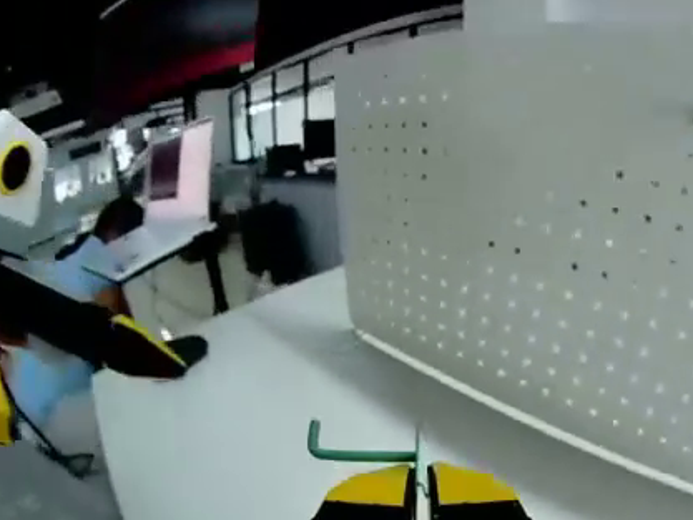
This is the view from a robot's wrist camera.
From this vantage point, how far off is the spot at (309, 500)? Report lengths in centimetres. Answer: Roughly 25.4 cm.
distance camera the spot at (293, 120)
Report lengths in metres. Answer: It's 5.168 m away.
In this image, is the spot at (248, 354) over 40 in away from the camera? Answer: no
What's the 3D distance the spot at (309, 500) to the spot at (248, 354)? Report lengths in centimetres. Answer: About 26.2 cm.
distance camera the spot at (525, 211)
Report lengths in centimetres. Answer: That's 25.6 cm.
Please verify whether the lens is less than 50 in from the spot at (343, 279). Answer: yes
